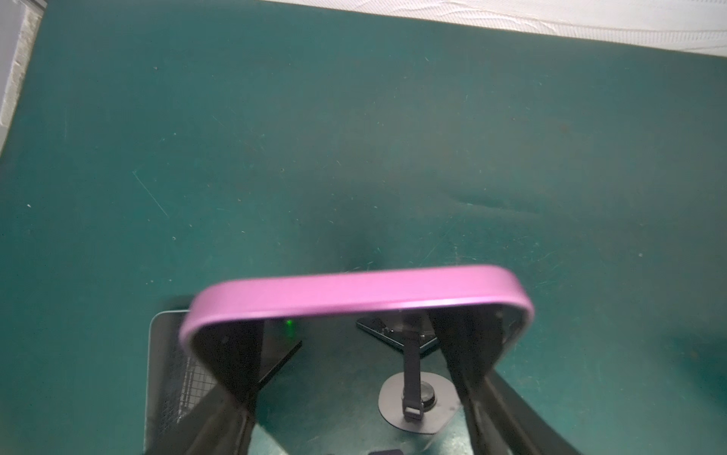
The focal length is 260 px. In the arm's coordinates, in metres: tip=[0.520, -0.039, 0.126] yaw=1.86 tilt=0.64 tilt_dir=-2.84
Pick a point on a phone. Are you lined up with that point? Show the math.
Phone: pixel (354, 293)
Where the gripper would land if it went straight down: (357, 311)
Offset right in the image ≈ 0.000 m
Offset up in the image ≈ 0.028 m
Image right, in the arm's axes = (cos(yaw), sin(yaw)) = (cos(1.86), sin(1.86)) = (-0.285, 0.958)
Image up, in the arm's axes = (-sin(yaw), cos(yaw)) = (-0.958, -0.285)
Move = offset right × image right + offset up × image up = 0.000 × (-0.285, 0.958) + 0.028 × (-0.958, -0.285) = (-0.027, -0.008) m
Target = tip + move = (0.520, -0.039) + (-0.027, -0.008) = (0.493, -0.047) m
Length of the move = √((-0.027)² + (-0.008)²) = 0.028 m
Lined up (within 0.02 m)? 0.028 ≥ 0.02, so no
